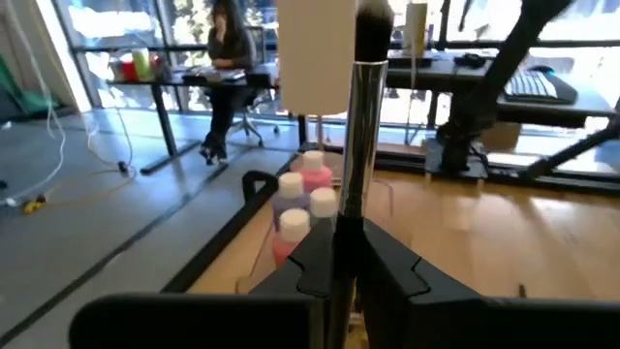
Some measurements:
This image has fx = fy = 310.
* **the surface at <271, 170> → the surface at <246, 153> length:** 1.5 feet
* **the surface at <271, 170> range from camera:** 8.6 feet
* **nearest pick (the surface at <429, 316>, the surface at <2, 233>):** the surface at <429, 316>
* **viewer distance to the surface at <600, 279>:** 1.4 feet
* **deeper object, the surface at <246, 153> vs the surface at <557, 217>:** the surface at <246, 153>
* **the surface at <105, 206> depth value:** 7.2 feet
